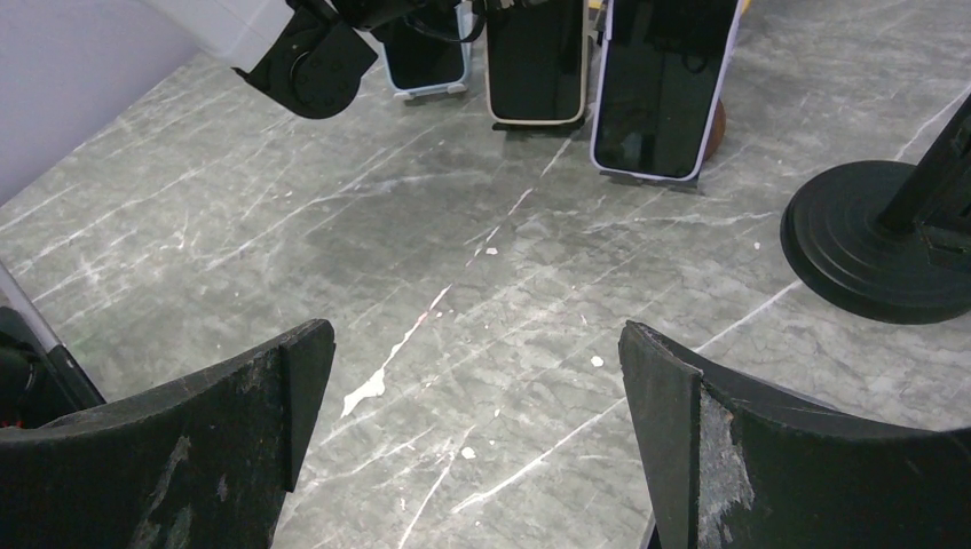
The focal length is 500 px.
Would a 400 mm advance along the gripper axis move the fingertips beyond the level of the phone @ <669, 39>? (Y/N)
Y
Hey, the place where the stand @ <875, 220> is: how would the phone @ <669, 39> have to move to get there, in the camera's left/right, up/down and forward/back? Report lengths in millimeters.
123 mm right; 110 mm down; 4 mm back
